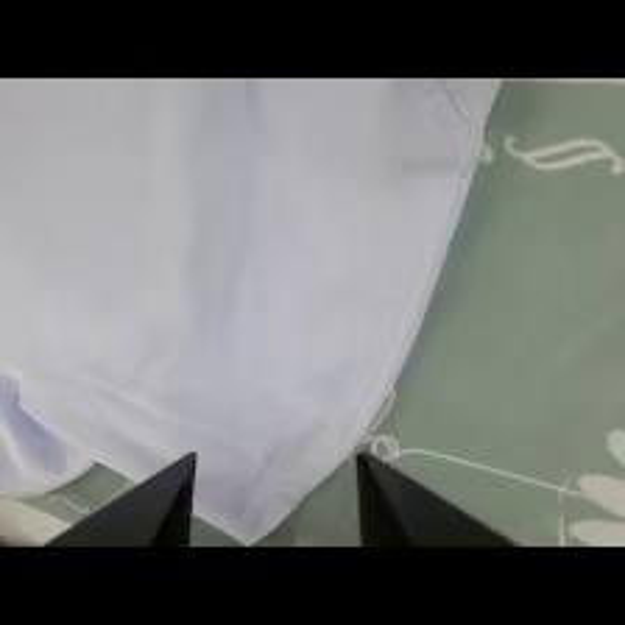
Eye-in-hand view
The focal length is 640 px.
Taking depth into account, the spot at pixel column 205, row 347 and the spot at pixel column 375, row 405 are 3.3 inches apart.
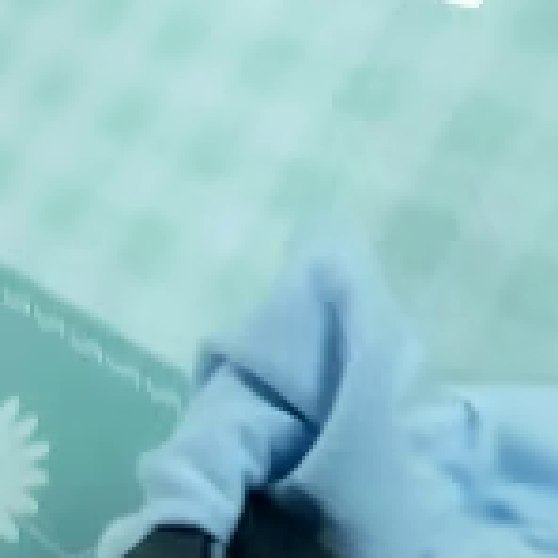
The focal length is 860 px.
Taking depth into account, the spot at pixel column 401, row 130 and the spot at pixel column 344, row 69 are 2.3 inches apart.
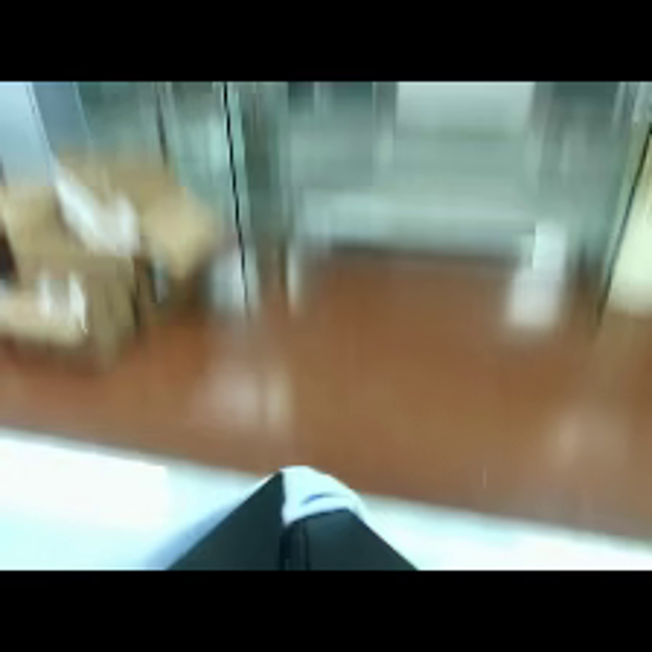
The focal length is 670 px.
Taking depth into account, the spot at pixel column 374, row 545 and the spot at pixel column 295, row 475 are 2.0 inches apart.
